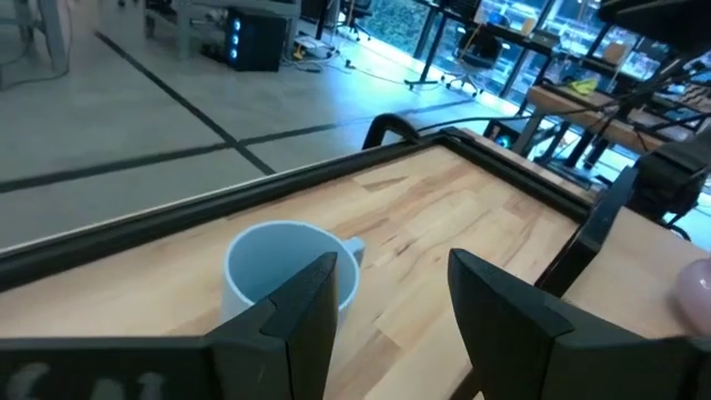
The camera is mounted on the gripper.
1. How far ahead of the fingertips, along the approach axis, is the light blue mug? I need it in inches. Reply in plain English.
The light blue mug: 5.6 inches.
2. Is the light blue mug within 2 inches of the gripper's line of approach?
No.
